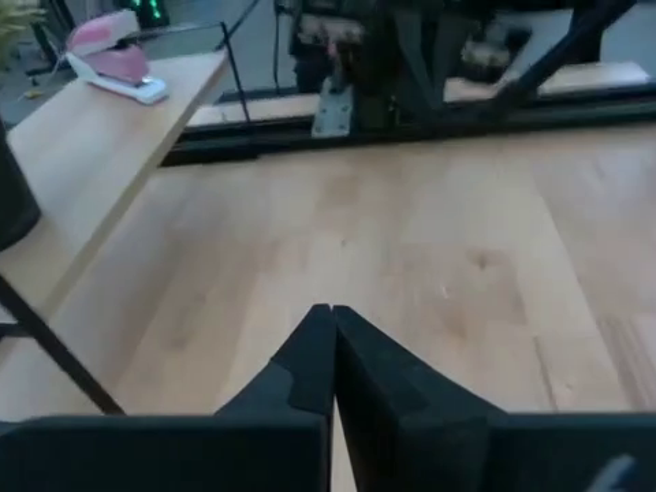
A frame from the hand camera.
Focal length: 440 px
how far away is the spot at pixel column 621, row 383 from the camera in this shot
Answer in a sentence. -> Looking through the camera, the spot at pixel column 621, row 383 is about 12.3in away.
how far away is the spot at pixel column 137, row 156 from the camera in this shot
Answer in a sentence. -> Looking through the camera, the spot at pixel column 137, row 156 is about 13.5in away.
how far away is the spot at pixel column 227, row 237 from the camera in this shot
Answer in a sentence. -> Looking through the camera, the spot at pixel column 227, row 237 is about 19.3in away.
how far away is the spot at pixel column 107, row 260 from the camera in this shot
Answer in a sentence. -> Looking through the camera, the spot at pixel column 107, row 260 is about 19.2in away.
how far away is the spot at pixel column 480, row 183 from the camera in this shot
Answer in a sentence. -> Looking through the camera, the spot at pixel column 480, row 183 is about 19.6in away.
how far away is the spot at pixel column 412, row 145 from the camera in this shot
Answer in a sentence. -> Looking through the camera, the spot at pixel column 412, row 145 is about 22.9in away.
